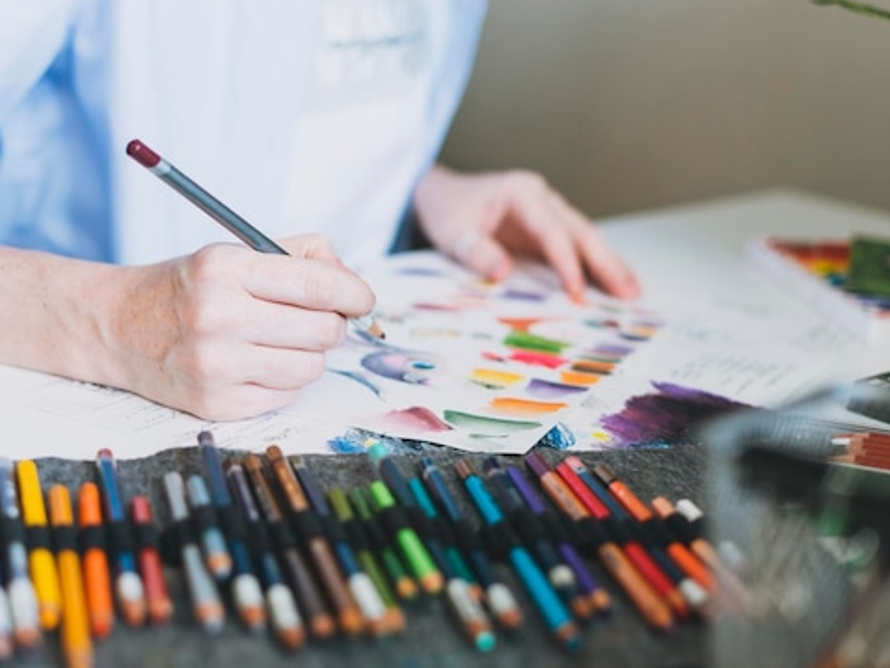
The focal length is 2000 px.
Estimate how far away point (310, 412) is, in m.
1.041
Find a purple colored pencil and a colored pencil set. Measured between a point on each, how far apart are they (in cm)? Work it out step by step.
Purple colored pencil: pixel (561, 542), depth ≈ 87.7 cm
Colored pencil set: pixel (289, 549), depth ≈ 84.8 cm
Offset in the image plane ≈ 11.8 cm
Depth offset = 87.7 − 84.8 = 2.9 cm
Distance = √(offset in the image plane² + depth offset²) = √(11.8² + 2.9²) = 12.2 cm
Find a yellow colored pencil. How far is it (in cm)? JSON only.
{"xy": [71, 588], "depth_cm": 81.3}
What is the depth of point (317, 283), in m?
1.022
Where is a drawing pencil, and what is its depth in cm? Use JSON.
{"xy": [224, 216], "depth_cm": 105.0}
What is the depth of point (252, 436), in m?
1.003
